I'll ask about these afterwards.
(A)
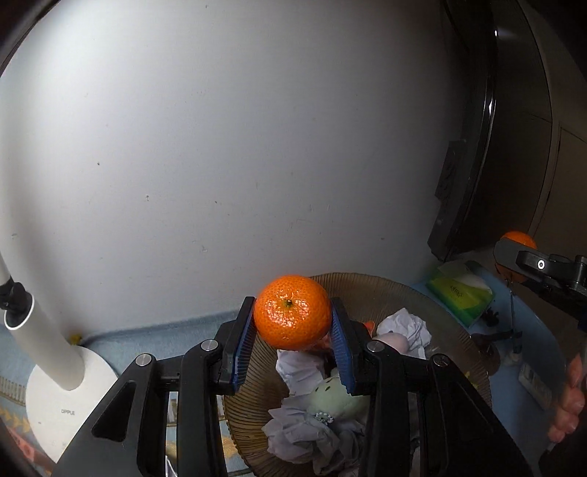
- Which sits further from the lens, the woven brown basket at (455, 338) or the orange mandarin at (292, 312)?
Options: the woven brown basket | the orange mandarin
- the woven brown basket
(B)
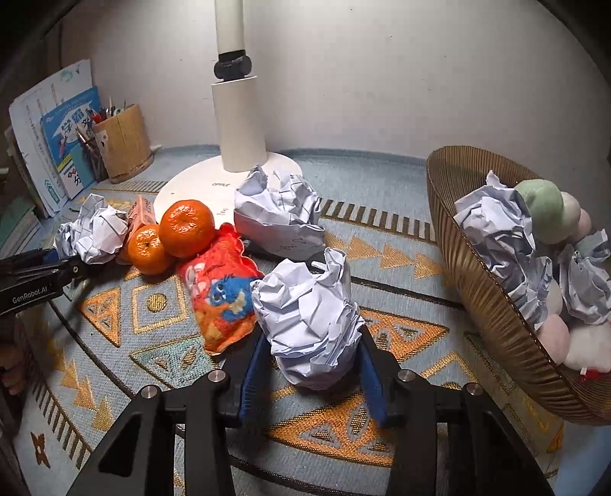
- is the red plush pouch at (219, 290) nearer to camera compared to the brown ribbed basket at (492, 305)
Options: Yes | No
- No
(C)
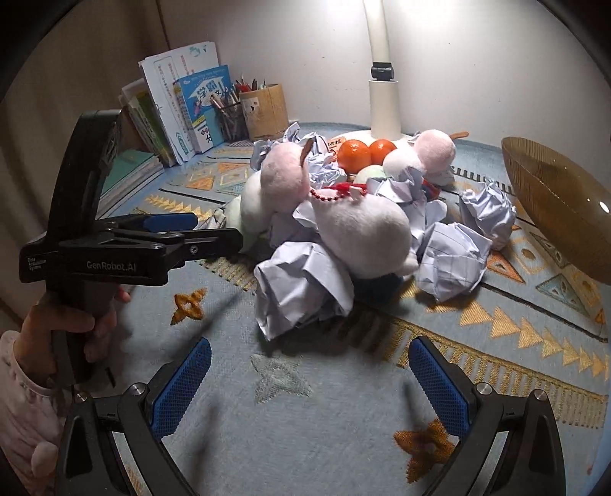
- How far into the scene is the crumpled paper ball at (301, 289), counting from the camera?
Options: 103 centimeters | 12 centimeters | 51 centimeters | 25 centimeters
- 12 centimeters
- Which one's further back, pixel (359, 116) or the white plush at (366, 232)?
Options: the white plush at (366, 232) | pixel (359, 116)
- pixel (359, 116)
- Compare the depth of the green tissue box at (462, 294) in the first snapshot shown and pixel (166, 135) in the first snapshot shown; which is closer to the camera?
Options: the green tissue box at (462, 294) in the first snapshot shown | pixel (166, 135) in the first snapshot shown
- pixel (166, 135) in the first snapshot shown
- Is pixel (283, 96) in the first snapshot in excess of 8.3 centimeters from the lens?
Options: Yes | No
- Yes
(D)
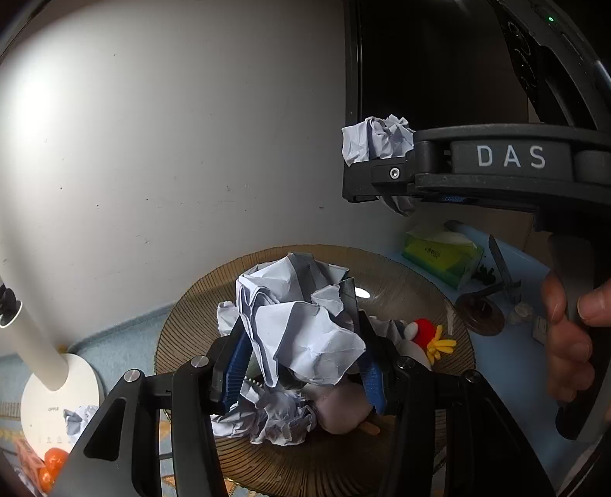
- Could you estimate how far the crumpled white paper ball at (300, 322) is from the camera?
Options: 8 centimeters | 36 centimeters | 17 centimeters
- 8 centimeters
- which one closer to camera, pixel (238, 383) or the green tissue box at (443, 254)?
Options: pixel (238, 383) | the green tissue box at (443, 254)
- pixel (238, 383)
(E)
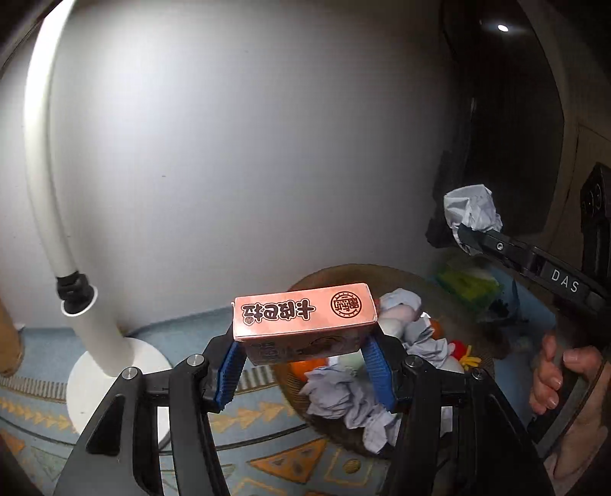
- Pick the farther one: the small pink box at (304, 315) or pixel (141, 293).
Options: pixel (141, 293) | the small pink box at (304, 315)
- pixel (141, 293)
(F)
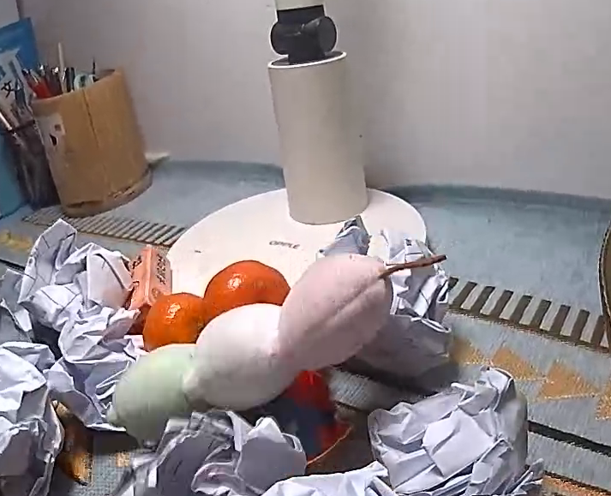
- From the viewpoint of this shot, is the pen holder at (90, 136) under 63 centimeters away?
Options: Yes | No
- Yes
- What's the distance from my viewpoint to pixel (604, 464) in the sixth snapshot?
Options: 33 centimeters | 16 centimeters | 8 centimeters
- 16 centimeters
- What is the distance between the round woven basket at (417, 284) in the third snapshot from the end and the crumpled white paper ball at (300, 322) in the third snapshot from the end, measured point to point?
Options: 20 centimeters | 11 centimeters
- 20 centimeters
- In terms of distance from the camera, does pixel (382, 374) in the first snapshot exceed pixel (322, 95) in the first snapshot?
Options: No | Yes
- No
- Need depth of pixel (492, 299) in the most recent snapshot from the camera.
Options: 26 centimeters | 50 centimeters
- 26 centimeters
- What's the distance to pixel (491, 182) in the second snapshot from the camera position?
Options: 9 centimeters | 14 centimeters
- 14 centimeters
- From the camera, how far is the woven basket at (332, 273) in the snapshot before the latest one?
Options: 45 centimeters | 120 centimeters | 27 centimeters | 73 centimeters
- 27 centimeters
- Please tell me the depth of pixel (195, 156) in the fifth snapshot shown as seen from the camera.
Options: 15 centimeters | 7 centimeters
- 15 centimeters
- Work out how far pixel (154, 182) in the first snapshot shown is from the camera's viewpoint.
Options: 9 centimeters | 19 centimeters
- 19 centimeters
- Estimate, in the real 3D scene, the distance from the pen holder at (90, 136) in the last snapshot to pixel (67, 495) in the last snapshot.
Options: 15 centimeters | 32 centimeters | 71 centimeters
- 32 centimeters
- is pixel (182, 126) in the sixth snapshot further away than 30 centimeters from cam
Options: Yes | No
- Yes
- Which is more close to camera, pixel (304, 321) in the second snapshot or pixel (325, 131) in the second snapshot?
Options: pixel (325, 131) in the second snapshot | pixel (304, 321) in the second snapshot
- pixel (304, 321) in the second snapshot
